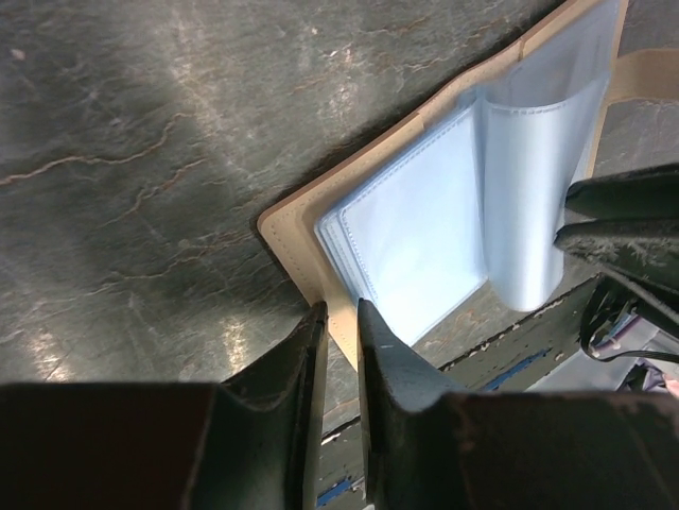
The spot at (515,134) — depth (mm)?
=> Somewhere near 133 mm.
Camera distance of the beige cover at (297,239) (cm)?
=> 12.5 cm from the camera.
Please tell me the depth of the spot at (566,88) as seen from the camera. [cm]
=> The camera is 14.1 cm from the spot at (566,88).
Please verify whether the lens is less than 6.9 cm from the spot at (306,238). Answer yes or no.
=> no
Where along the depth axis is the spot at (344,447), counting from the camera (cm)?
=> Somewhere near 22.8 cm.
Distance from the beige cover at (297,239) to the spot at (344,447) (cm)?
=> It comes to 15.2 cm.
